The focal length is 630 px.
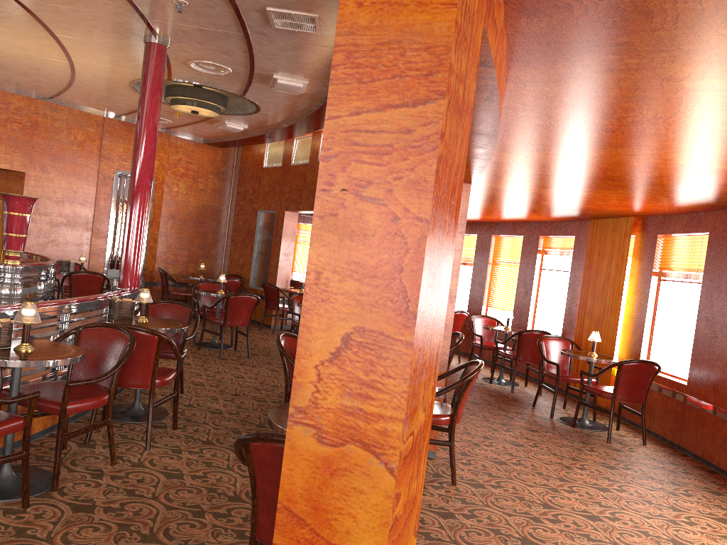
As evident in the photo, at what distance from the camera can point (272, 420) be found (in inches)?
99.7

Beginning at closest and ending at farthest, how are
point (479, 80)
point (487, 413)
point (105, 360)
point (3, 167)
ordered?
point (479, 80), point (105, 360), point (487, 413), point (3, 167)

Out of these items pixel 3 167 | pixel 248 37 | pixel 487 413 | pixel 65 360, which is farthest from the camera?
pixel 3 167

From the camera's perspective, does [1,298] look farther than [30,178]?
No

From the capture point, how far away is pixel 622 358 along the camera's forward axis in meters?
6.49

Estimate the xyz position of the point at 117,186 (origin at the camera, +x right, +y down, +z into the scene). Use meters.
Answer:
(-4.13, -1.59, 10.56)

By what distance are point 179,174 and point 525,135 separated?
8.85 m

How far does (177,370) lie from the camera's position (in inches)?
179

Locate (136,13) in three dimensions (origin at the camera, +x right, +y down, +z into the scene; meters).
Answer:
(-1.89, -2.24, 5.25)

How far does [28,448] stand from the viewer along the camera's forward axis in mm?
3046

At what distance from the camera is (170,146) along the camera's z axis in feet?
36.7

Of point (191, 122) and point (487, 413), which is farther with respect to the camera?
point (191, 122)

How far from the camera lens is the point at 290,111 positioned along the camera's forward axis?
8285mm

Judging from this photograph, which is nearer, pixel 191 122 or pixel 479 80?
pixel 479 80

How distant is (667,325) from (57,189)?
872cm

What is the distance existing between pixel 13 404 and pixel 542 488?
10.9 ft

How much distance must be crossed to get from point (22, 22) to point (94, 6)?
3.92 feet

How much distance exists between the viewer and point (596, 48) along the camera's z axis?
7.29ft

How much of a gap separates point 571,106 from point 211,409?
372cm

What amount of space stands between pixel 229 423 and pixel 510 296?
5951 millimetres

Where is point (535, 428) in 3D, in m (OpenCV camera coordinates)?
(1.65, 1.41, 6.05)

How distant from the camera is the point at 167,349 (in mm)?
5280

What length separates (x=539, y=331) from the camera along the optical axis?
7.66m
